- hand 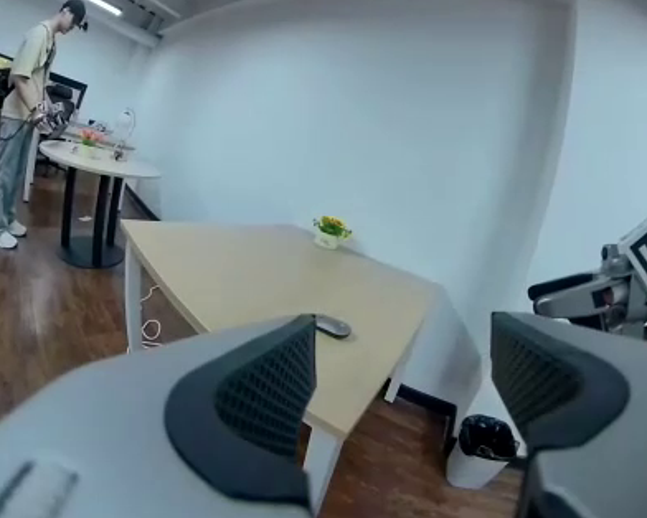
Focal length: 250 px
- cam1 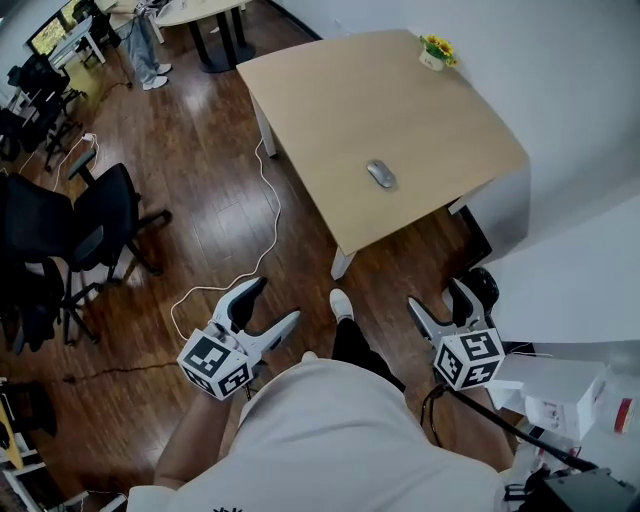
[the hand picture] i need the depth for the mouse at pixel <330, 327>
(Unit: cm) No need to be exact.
64
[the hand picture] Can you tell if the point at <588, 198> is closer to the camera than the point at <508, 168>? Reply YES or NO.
YES.
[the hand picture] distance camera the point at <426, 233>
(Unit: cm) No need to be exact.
124
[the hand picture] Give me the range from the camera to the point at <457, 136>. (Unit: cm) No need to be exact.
106
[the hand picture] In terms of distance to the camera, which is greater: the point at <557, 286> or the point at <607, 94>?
point at <607, 94>
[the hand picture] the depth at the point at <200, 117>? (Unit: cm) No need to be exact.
241
